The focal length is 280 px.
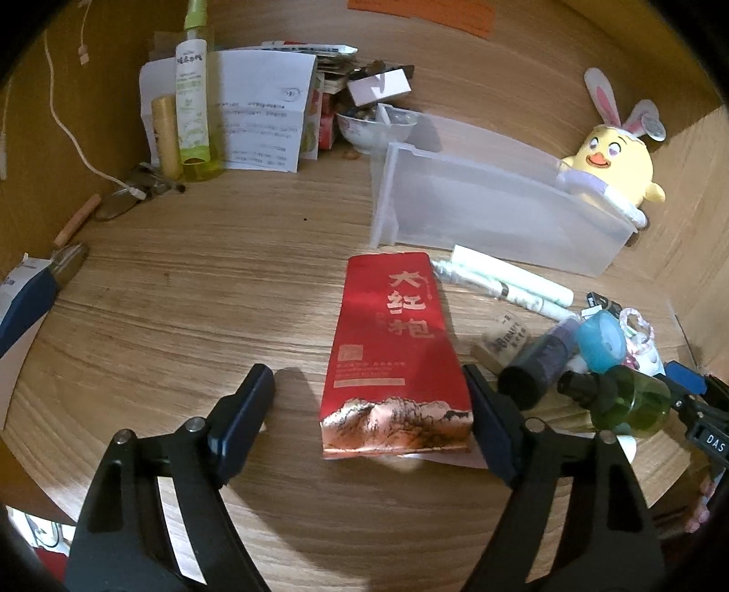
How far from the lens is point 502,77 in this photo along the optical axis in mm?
289

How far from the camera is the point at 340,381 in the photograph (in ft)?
0.322

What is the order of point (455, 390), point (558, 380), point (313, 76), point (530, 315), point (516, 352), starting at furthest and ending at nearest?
point (313, 76), point (530, 315), point (516, 352), point (558, 380), point (455, 390)

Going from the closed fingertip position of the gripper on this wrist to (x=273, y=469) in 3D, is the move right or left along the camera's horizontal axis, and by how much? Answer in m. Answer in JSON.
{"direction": "left", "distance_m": 0.037}

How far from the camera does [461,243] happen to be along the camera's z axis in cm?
20.3

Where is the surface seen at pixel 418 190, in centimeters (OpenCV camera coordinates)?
(3.4, -6.6, 16.6)

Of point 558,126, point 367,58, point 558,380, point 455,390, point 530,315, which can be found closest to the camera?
point 455,390

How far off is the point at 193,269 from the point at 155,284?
30 millimetres

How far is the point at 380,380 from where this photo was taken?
3.90 inches

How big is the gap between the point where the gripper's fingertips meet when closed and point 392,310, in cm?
3.3

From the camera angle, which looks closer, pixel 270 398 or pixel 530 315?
pixel 270 398

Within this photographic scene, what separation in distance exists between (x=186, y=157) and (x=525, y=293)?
0.336 m

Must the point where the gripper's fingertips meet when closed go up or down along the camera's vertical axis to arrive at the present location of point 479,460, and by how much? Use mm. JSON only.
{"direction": "down", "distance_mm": 39}

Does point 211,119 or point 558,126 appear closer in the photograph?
point 211,119

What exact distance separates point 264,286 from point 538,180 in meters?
0.356

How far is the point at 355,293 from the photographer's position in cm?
15.4

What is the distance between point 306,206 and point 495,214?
15.2cm

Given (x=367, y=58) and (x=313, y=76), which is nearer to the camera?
(x=313, y=76)

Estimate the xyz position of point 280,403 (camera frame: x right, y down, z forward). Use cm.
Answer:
(-3.8, 4.9, 11.6)

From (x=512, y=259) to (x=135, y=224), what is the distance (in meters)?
0.341

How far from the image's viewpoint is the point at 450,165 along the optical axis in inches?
5.93

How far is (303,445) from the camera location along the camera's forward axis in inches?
4.11

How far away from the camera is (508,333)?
14.7 cm

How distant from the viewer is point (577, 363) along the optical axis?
0.427 feet

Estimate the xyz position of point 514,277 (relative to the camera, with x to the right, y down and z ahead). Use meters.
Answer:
(0.108, -0.013, 0.183)

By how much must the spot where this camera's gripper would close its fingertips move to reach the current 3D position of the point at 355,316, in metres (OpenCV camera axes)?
(-0.004, -0.024, 0.007)

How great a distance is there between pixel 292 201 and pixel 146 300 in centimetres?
14.7
